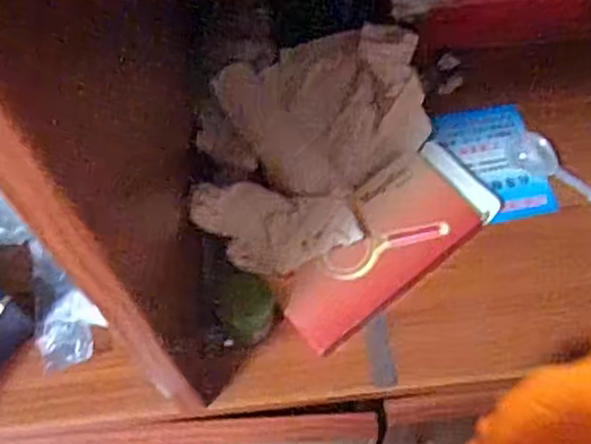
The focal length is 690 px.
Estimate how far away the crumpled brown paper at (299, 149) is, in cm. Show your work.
Endpoints: (298, 45), (296, 269)
Physical size: about 17.9 cm
Size in the image = sqrt((298 - 296)^2 + (269 - 45)^2) = 224 px
Depth = focal length * physical size / size in the image = 690 * 17.9 / 224 = 55.1 cm
